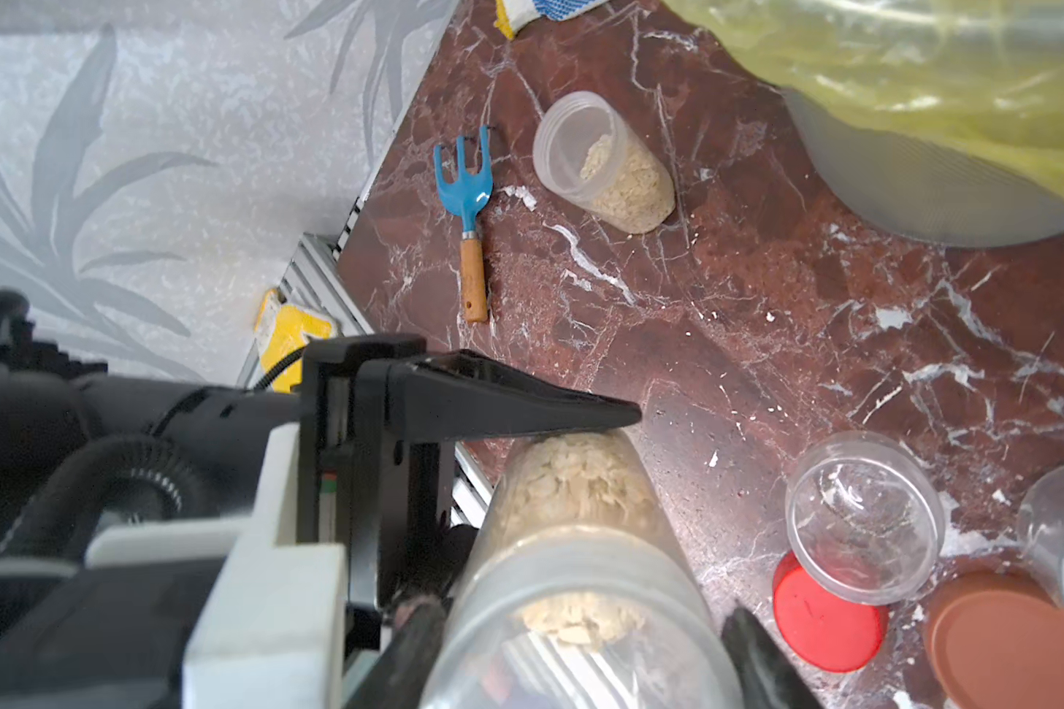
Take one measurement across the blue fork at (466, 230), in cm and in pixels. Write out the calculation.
Real size: about 18.3 cm
Edge pixels: (460, 137), (473, 322)
Apparent size = sqrt((473 - 460)^2 + (322 - 137)^2) = 185 px
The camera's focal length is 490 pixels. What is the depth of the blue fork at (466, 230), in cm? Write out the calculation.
Depth = focal length * real size / apparent size = 490 * 18.3 / 185 = 48.5 cm
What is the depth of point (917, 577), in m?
0.225
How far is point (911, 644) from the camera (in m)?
0.324
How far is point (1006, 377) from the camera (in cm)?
30.5
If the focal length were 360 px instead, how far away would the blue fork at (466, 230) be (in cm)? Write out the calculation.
Depth = focal length * real size / apparent size = 360 * 18.3 / 185 = 35.6 cm
